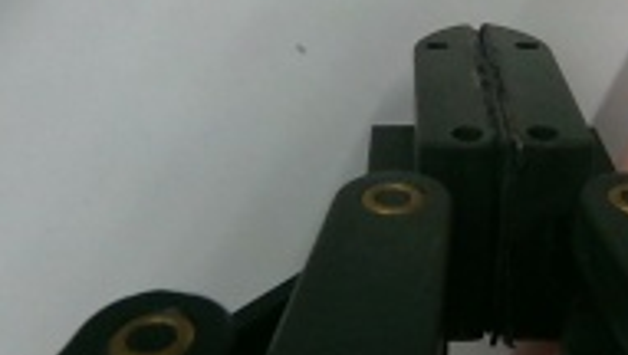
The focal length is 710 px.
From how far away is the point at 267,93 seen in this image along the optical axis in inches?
4.72

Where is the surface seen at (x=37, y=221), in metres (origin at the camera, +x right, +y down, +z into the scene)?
(-0.045, 0.007, 0.129)

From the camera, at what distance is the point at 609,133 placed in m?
0.10

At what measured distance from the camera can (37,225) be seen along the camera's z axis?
0.13 metres

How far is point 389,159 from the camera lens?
3.54 inches

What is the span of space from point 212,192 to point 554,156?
0.202ft

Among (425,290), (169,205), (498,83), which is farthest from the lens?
(169,205)

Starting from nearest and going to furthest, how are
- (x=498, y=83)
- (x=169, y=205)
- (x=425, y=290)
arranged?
(x=425, y=290) < (x=498, y=83) < (x=169, y=205)

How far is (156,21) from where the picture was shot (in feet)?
0.42

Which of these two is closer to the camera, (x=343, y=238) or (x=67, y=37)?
(x=343, y=238)

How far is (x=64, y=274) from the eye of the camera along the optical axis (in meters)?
0.12

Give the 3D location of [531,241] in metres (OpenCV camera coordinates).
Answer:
(0.025, 0.007, 0.079)

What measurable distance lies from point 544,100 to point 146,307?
4.9 cm

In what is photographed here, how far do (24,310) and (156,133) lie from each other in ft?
0.12

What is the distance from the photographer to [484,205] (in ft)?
0.26

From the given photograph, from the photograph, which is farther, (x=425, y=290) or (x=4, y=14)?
(x=4, y=14)

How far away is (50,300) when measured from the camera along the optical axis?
12.5cm

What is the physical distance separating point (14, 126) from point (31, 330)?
35 mm

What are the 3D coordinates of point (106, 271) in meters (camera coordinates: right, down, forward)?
(-0.033, 0.015, 0.123)

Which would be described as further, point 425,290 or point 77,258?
point 77,258

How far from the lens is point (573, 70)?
105 millimetres

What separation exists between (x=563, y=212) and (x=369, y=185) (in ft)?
0.07

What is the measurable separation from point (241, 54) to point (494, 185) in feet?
0.19
